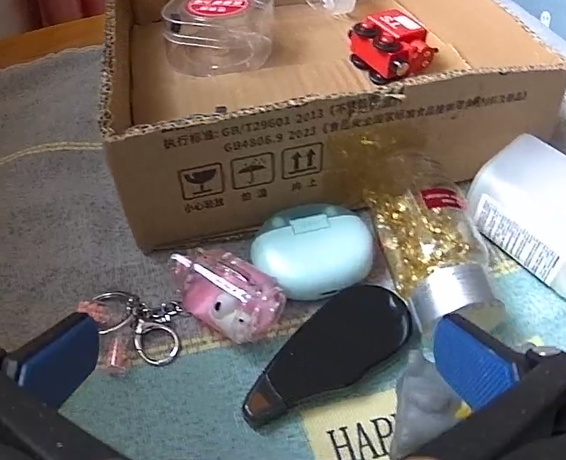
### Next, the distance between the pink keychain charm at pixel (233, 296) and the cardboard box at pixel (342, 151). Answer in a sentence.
The distance separating the pink keychain charm at pixel (233, 296) and the cardboard box at pixel (342, 151) is roughly 3.4in.

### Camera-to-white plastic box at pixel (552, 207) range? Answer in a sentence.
Relative to the camera, the white plastic box at pixel (552, 207) sits at a depth of 9.2in.

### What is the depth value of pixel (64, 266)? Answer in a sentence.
In camera coordinates, pixel (64, 266) has a depth of 10.1in.

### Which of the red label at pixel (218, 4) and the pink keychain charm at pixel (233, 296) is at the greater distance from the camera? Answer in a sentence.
As for the red label at pixel (218, 4) and the pink keychain charm at pixel (233, 296), the farther away is the red label.

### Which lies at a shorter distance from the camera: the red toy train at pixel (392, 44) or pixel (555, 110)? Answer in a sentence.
Of the red toy train at pixel (392, 44) and pixel (555, 110), nearest the camera position is pixel (555, 110).

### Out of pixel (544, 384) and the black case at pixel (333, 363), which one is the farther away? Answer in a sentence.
Ranking pixel (544, 384) and the black case at pixel (333, 363) by depth, the farther comes out as the black case at pixel (333, 363).

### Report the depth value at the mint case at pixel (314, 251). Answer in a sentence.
Seen from the camera, the mint case at pixel (314, 251) lies at a depth of 9.6in.

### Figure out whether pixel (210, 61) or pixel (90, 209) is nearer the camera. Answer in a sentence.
Between pixel (90, 209) and pixel (210, 61), the lens is nearest to pixel (90, 209).

